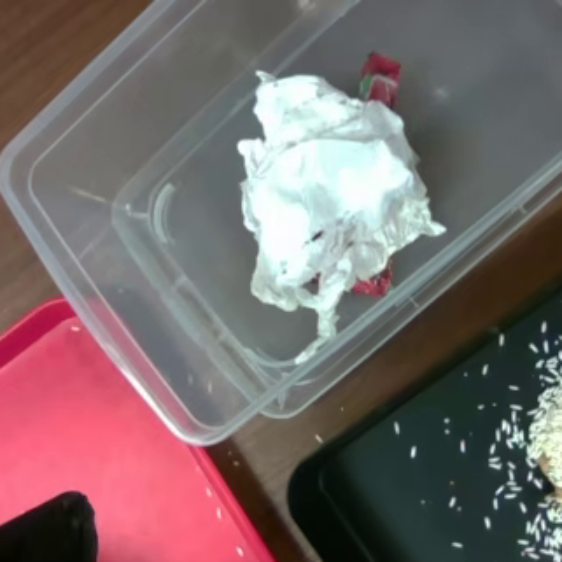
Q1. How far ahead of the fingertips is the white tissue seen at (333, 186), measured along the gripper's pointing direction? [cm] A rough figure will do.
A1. 24cm

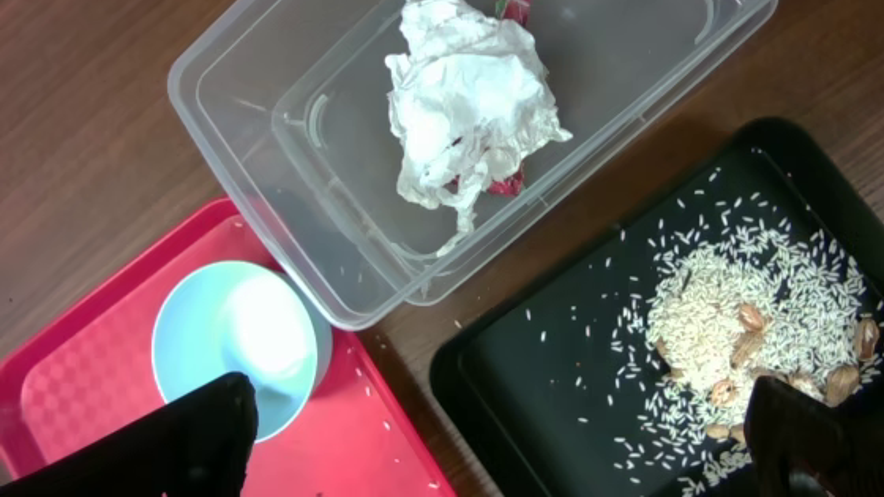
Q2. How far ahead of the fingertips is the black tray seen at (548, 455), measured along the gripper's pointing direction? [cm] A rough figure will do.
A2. 17cm

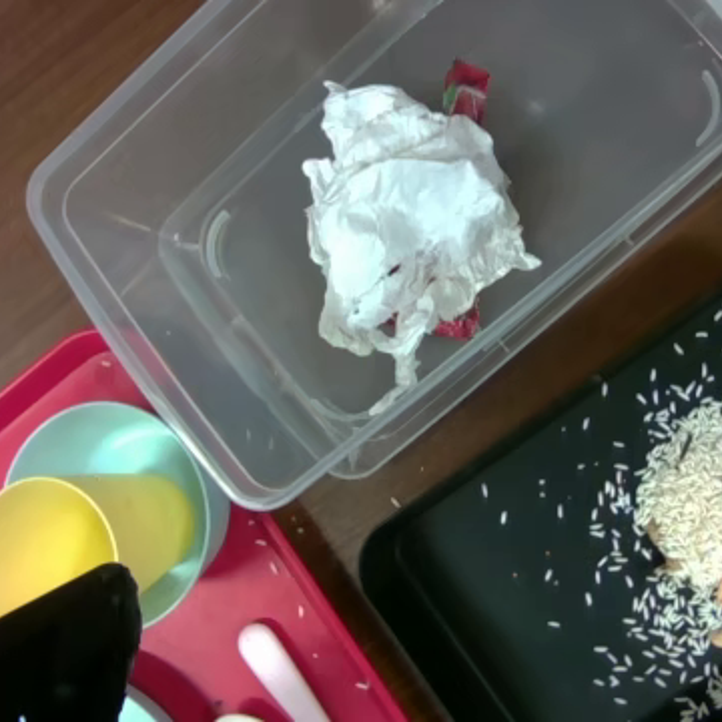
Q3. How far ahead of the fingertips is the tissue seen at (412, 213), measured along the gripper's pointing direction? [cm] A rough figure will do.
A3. 24cm

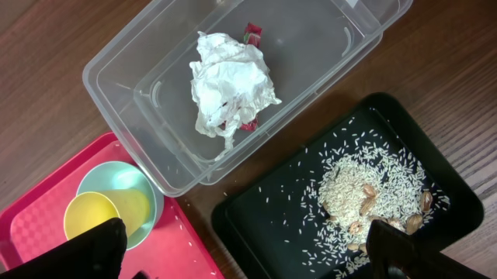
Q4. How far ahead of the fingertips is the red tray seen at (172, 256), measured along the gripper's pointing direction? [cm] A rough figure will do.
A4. 19cm

